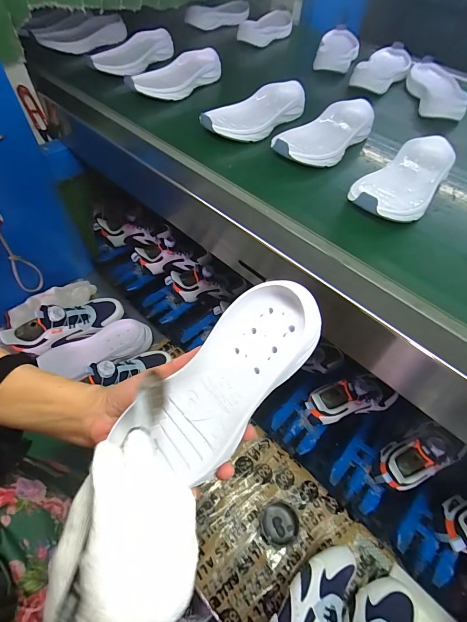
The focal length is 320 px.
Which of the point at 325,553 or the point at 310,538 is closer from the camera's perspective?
the point at 325,553

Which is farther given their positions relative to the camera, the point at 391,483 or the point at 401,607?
the point at 391,483

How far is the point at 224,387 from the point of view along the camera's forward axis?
0.275 meters

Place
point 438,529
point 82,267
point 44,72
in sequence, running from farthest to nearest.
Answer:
point 82,267 → point 44,72 → point 438,529

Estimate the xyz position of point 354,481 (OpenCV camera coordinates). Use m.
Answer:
(0.222, 0.314, 0.587)

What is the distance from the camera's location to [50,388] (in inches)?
12.35

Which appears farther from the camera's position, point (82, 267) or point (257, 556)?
point (82, 267)

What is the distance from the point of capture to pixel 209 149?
486 millimetres

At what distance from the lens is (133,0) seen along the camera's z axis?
0.569 meters

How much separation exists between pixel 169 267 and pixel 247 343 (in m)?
0.597

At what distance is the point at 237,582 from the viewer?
0.473m

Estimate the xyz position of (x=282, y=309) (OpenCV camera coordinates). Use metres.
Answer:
(0.042, -0.002, 0.274)

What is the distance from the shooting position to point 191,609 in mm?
929

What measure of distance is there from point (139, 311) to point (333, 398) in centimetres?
47.8

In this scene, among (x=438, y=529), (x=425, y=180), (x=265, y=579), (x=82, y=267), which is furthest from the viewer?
(x=82, y=267)

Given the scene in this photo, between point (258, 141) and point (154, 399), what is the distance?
1.330 ft

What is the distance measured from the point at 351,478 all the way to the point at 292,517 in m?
0.148

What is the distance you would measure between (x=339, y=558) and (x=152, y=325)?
1.862 feet

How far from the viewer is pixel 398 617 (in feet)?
1.428

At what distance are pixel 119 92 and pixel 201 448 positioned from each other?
0.645m

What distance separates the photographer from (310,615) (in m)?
0.406

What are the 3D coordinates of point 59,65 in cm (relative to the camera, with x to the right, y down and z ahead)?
(-34.5, -48.7, 63.4)

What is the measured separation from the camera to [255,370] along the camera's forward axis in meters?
0.268
